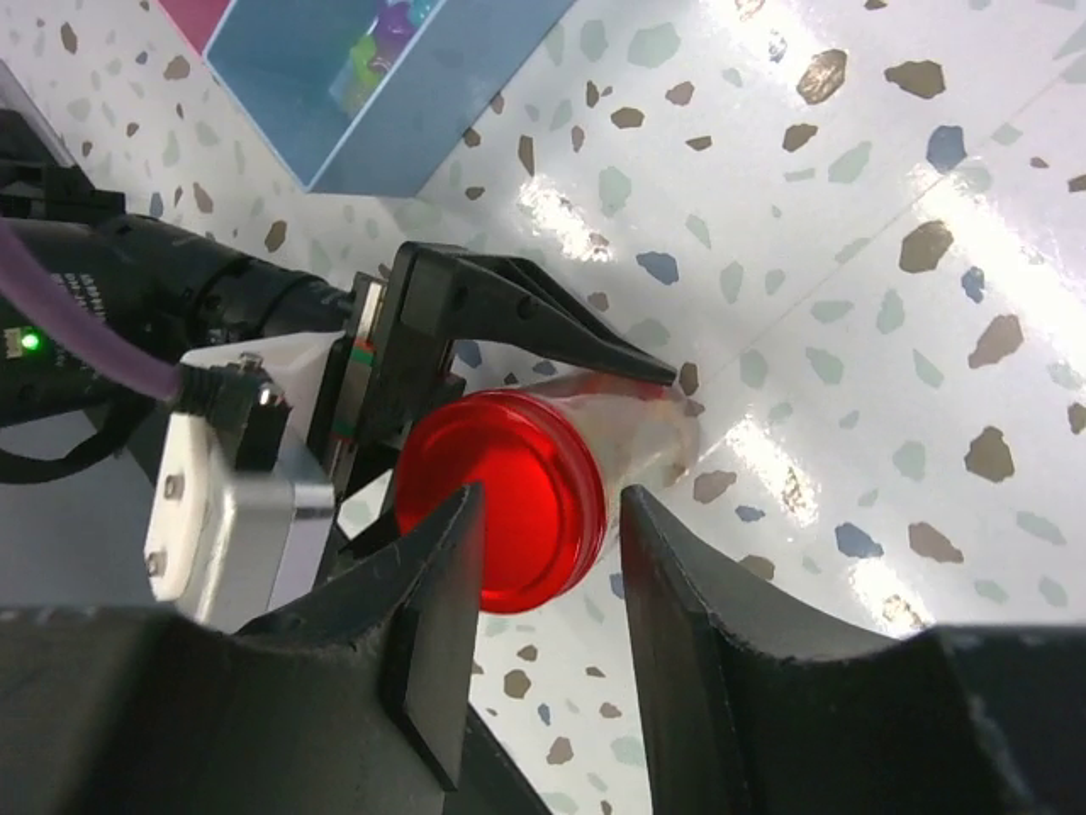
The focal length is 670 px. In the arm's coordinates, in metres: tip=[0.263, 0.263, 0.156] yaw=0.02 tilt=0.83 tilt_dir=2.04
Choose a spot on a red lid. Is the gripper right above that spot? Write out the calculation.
Red lid: pixel (503, 440)
Going straight down, the gripper lands at: (702, 412)
Offset right in the picture ≈ -0.025 m
Offset up in the picture ≈ 0.007 m (measured parallel to the ground, though from here the point appears below the landing spot)
Picture right, in the arm's axes = (cos(yaw), sin(yaw)) = (cos(0.02), sin(0.02)) = (1.000, 0.020)
Picture up, in the arm's axes = (-sin(yaw), cos(yaw)) = (-0.020, 1.000)
Move = offset right × picture right + offset up × picture up = -0.025 × (1.000, 0.020) + 0.007 × (-0.020, 1.000) = (-0.025, 0.007) m
Goal = tip + move = (0.263, 0.263) + (-0.025, 0.007) = (0.238, 0.270) m
Length of the move = √((-0.025)² + 0.007²) = 0.026 m
Lined up (within 0.02 m)? 0.026 ≥ 0.02, so no
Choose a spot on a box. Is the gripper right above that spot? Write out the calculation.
Box: pixel (277, 51)
Going straight down, the gripper lands at: (702, 412)
Offset right in the picture ≈ -0.177 m
Offset up in the picture ≈ 0.155 m
Picture right, in the arm's axes = (cos(yaw), sin(yaw)) = (cos(0.02), sin(0.02)) = (1.000, 0.020)
Picture up, in the arm's axes = (-sin(yaw), cos(yaw)) = (-0.020, 1.000)
Move = offset right × picture right + offset up × picture up = -0.177 × (1.000, 0.020) + 0.155 × (-0.020, 1.000) = (-0.180, 0.151) m
Goal = tip + move = (0.263, 0.263) + (-0.180, 0.151) = (0.083, 0.414) m
Length of the move = √((-0.180)² + 0.151²) = 0.235 m
Lined up (within 0.02 m)? 0.235 ≥ 0.02, so no
